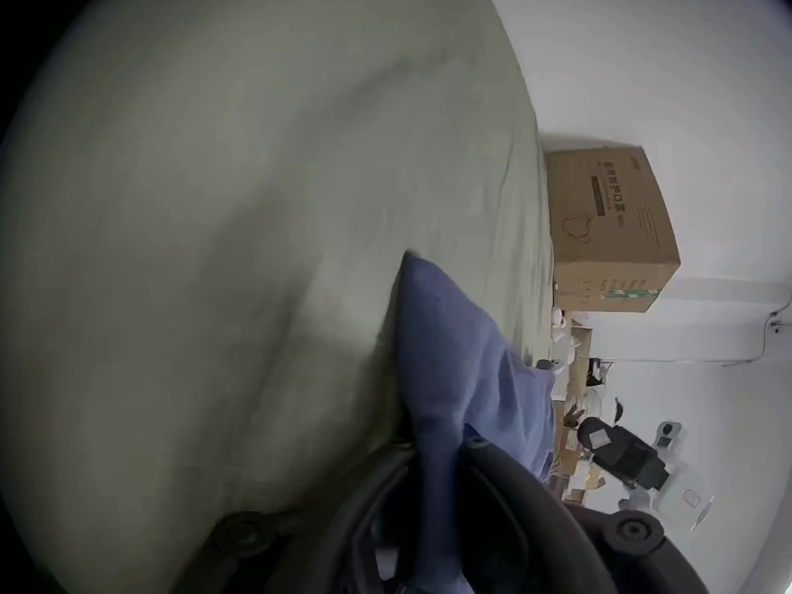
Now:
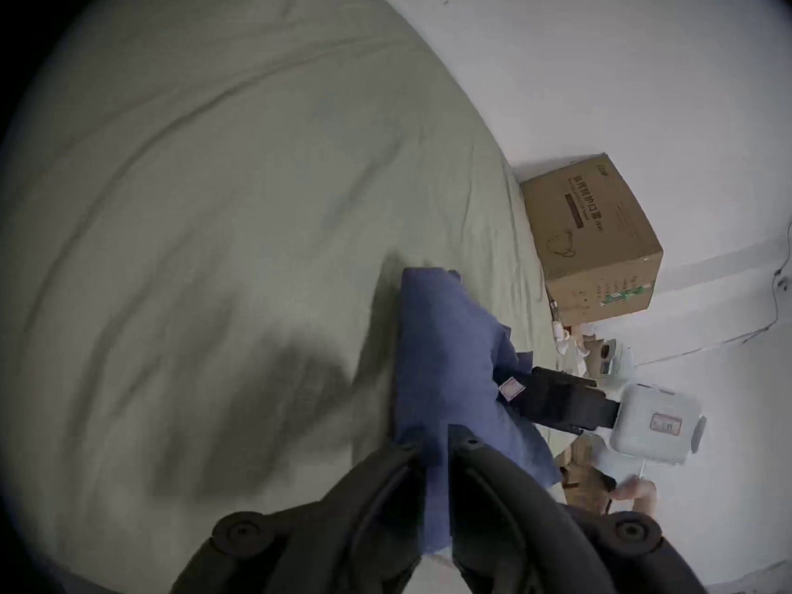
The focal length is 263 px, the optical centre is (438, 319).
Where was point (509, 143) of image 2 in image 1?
[544, 109]
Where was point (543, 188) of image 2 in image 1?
[569, 163]
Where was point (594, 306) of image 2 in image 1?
[594, 297]
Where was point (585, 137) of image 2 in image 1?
[626, 124]
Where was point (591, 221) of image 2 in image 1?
[613, 212]
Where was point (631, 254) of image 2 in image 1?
[647, 257]
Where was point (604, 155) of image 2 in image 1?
[641, 149]
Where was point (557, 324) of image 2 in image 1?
[556, 310]
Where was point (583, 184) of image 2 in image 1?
[613, 171]
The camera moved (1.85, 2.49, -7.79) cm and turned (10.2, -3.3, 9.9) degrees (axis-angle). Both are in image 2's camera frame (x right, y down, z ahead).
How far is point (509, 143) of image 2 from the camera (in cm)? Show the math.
In image 1: (544, 109)
Lens distortion: too large to triangulate
Estimated depth ≈ 97.2 cm
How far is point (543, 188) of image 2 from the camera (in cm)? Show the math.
In image 1: (569, 163)
Lens distortion: too large to triangulate
Estimated depth ≈ 108.8 cm
